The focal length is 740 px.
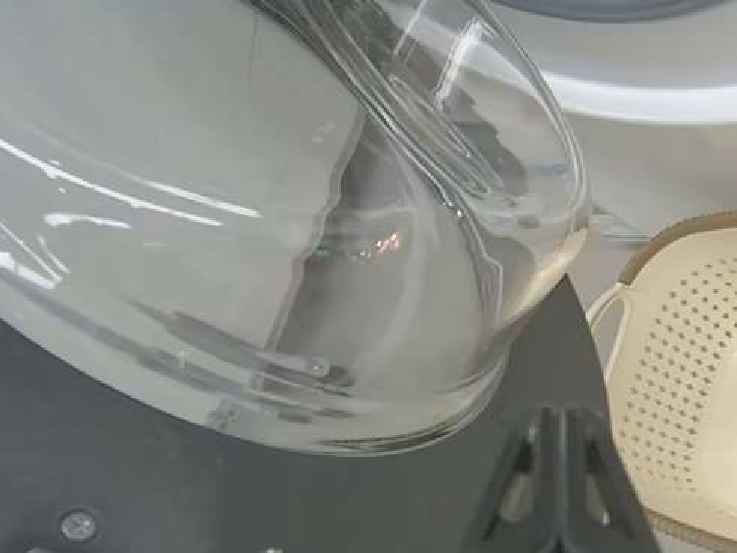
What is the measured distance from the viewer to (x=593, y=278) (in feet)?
2.69

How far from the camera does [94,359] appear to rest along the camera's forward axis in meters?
0.19

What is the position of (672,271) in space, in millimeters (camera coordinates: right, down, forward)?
(233, -8, 563)

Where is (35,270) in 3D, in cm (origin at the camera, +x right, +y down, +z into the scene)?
(-7.3, 0.0, 18.8)

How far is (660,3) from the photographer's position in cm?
43.1

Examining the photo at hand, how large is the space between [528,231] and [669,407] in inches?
15.42

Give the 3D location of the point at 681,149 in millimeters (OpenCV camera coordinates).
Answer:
(217, -92, 520)

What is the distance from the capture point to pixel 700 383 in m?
0.59

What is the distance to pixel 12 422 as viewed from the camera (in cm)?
17.1

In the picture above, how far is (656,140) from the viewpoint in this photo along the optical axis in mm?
524

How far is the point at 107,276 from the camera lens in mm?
193

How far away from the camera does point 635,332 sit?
0.57 m

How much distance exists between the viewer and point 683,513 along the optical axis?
496 millimetres
